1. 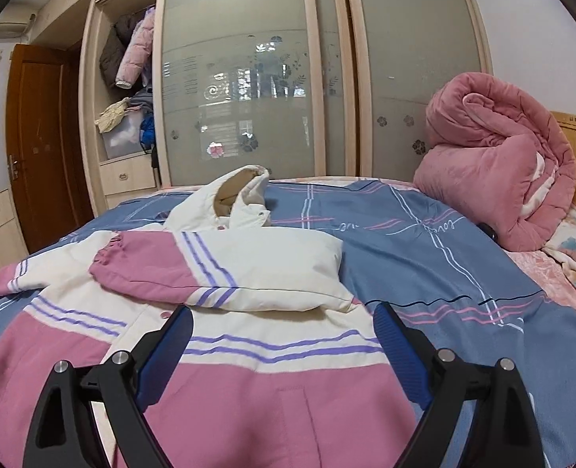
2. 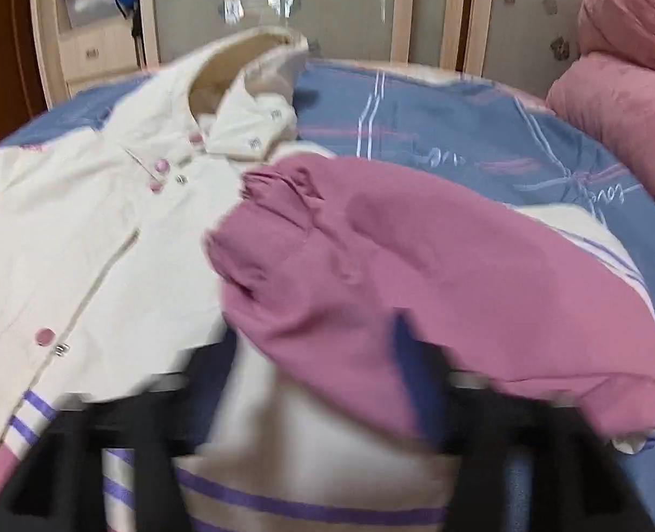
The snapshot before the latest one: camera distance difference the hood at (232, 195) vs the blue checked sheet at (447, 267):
22.0 centimeters.
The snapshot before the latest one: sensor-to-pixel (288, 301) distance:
26.7 centimeters.
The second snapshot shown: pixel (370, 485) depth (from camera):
10.9 centimeters.
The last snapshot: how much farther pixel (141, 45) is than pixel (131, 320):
65.1 centimeters.
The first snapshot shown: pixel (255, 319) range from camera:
26.8 centimeters.
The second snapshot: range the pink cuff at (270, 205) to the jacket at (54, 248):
22.2 centimeters.
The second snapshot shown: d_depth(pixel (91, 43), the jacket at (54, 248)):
58.9 centimeters.
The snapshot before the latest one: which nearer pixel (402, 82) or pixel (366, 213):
Pixel (366, 213).
